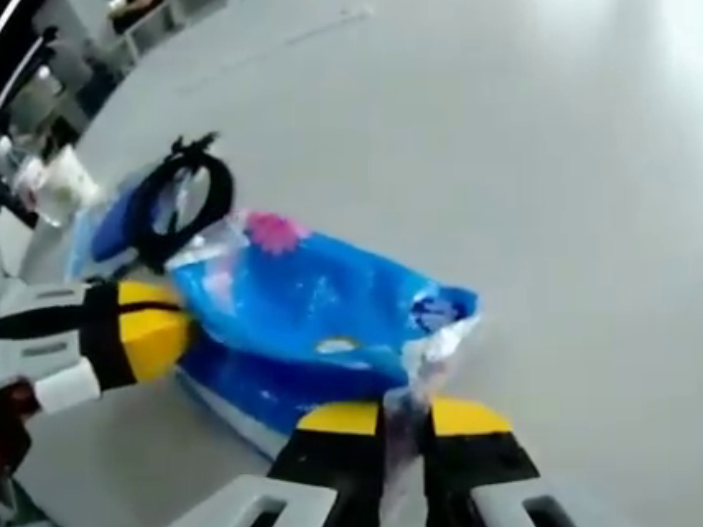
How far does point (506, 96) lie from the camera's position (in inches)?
8.35

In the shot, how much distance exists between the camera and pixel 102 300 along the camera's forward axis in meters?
0.138

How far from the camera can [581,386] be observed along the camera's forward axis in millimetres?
118

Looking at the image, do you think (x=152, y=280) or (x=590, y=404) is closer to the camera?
(x=590, y=404)

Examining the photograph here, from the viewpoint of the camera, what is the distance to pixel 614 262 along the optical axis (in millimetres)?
135

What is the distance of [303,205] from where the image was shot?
0.223 meters

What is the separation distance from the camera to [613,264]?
13.5 centimetres

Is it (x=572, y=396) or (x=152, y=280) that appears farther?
(x=152, y=280)

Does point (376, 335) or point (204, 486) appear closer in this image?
point (376, 335)

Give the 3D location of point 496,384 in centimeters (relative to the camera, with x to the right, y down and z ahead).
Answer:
(6.1, 5.3, 13.4)

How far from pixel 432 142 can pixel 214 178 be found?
16.8 cm

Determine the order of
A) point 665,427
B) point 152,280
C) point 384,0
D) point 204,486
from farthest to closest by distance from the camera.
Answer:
point 384,0 → point 152,280 → point 204,486 → point 665,427

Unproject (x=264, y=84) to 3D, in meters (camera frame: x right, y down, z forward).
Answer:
(-0.102, -0.194, 0.340)

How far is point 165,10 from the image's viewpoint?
1.766 metres

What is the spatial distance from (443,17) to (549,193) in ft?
0.890

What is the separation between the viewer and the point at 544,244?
15.5 centimetres

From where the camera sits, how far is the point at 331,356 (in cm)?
11.6

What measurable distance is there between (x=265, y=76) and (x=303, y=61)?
48 millimetres

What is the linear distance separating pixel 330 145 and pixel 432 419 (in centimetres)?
20.6

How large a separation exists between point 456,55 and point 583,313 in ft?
0.798

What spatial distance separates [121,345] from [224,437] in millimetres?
78

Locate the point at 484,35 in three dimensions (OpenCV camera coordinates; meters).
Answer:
(0.121, -0.219, 0.262)

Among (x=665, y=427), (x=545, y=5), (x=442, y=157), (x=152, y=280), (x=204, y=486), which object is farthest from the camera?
(x=545, y=5)
